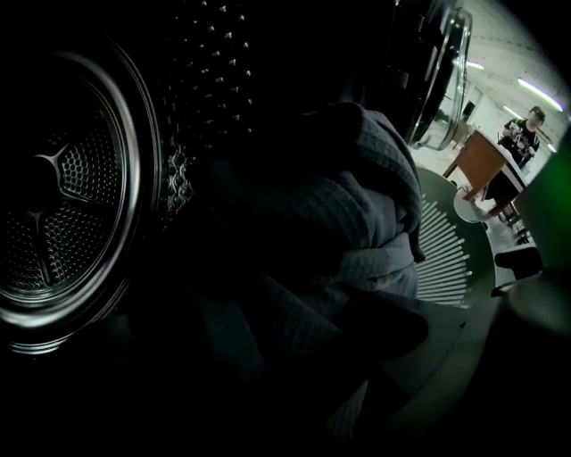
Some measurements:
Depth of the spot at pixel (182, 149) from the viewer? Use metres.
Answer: 0.228 metres
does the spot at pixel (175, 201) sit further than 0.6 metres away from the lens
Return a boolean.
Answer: false
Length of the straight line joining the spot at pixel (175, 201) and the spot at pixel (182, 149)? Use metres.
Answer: 0.122 metres
